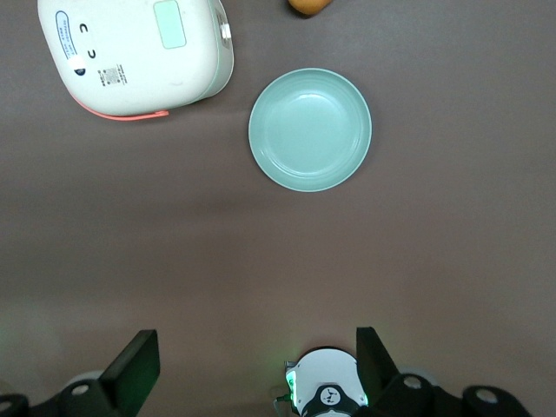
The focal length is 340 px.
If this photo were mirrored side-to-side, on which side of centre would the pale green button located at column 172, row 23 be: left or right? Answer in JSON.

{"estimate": "right"}

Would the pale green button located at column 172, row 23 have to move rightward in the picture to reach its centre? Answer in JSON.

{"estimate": "yes"}

